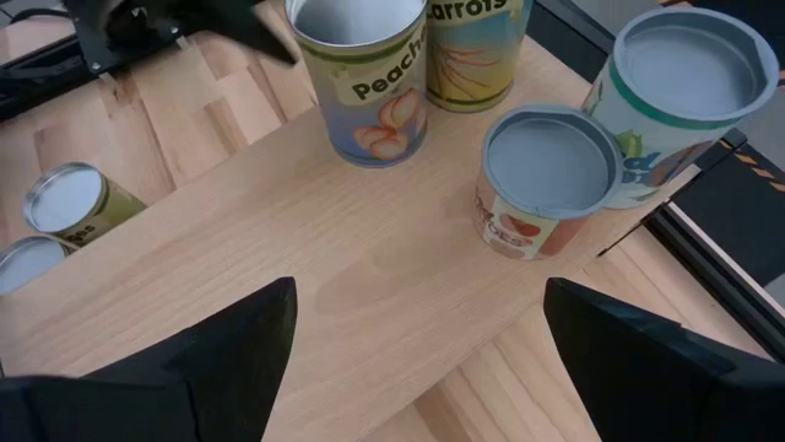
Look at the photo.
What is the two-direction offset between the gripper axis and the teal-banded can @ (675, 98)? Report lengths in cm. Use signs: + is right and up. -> (11.7, 4.6)
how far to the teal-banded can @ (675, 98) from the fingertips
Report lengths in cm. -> 15.3
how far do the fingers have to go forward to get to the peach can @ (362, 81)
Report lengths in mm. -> 106
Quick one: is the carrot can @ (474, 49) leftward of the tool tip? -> no
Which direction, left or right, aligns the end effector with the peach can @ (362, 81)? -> left
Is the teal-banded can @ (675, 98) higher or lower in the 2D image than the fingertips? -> higher
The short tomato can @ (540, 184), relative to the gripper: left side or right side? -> right
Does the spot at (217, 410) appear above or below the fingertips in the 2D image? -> below
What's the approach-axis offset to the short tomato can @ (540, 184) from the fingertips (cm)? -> 9.3
